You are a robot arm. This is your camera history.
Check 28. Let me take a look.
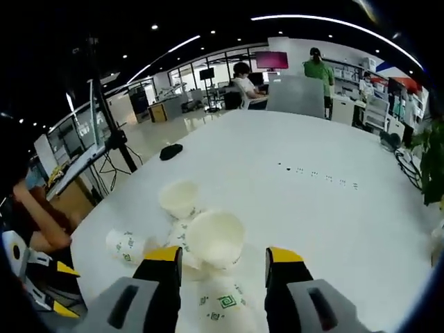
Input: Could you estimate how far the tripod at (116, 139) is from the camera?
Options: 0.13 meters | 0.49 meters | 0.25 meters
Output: 0.49 meters
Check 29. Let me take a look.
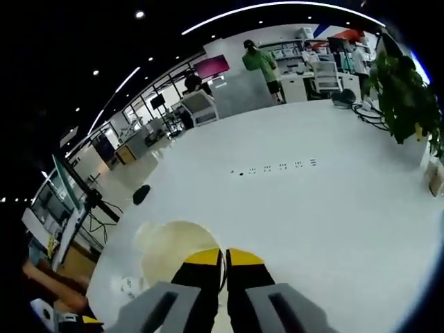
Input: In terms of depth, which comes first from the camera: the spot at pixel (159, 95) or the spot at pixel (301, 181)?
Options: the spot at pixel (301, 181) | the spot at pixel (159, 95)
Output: the spot at pixel (301, 181)
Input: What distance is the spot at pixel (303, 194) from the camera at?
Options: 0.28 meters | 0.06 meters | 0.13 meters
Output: 0.28 meters
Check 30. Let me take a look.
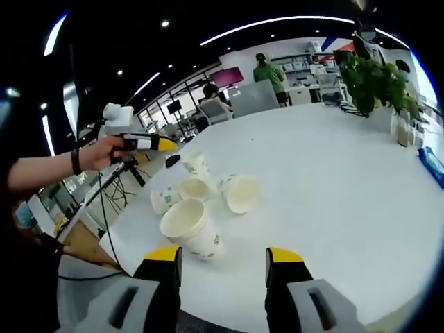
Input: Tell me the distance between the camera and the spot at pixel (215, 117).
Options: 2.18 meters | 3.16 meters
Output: 2.18 meters
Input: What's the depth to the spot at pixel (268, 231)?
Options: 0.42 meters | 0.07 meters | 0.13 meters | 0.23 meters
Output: 0.23 meters
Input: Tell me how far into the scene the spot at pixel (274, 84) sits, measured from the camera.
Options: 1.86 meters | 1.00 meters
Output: 1.86 meters
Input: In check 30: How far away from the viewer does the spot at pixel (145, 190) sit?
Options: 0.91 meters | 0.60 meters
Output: 0.60 meters
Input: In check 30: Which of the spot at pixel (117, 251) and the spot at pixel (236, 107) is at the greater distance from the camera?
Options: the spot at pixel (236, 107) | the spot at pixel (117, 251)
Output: the spot at pixel (236, 107)
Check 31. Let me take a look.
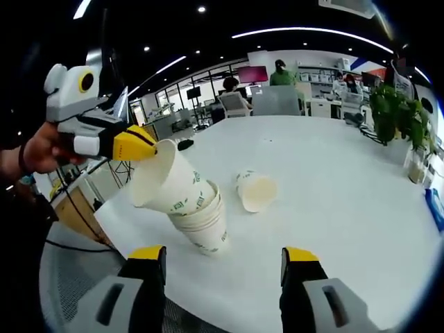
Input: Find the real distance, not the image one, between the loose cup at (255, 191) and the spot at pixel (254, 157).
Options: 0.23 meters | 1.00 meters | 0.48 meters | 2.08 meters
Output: 0.23 meters
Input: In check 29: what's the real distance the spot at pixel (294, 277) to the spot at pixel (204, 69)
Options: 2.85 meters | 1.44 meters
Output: 2.85 meters
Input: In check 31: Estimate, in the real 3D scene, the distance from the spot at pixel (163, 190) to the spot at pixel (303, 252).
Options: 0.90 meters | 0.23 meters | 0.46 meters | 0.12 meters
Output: 0.12 meters
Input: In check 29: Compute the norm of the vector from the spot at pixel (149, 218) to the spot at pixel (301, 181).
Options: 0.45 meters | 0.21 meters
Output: 0.45 meters
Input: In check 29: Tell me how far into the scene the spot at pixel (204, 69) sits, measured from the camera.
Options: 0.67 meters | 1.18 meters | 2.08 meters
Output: 2.08 meters
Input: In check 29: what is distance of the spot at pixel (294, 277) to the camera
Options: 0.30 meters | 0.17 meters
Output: 0.17 meters
